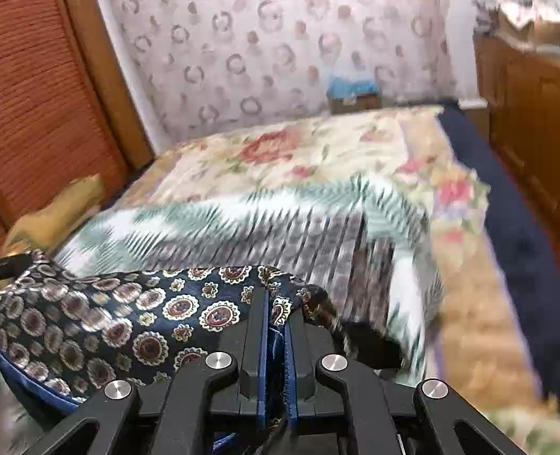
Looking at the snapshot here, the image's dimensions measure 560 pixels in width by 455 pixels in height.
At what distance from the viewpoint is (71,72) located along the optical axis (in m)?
1.097

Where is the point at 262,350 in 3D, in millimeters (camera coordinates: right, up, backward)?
(-5, -34, -85)

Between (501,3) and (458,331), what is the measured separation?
5.407 ft

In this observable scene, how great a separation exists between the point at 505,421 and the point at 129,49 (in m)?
2.695

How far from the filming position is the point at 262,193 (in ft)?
1.513

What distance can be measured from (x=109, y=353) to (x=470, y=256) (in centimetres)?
65.4

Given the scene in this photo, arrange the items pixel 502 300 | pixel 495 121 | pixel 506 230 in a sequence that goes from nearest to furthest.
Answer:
pixel 502 300 < pixel 506 230 < pixel 495 121

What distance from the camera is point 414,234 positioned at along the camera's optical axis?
357 millimetres

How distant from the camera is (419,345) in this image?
22.2 cm

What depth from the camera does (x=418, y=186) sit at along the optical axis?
2.735ft

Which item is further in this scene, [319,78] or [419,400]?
[319,78]

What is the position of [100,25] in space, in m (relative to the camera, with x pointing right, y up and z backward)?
(-1.259, 1.408, -1.704)

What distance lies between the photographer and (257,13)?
173.6cm

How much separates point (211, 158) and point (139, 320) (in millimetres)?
1327

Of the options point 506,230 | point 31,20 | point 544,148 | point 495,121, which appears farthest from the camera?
point 495,121

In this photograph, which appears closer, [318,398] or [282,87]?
[318,398]

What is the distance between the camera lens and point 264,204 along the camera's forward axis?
43.6 cm

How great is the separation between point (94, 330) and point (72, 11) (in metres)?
1.618

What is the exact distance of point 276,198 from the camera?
0.439m

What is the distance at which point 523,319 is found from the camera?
43.1cm

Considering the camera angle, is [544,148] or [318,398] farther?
[544,148]

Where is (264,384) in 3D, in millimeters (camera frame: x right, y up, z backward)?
(-4, -39, -75)

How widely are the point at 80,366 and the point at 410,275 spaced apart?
26.4 centimetres
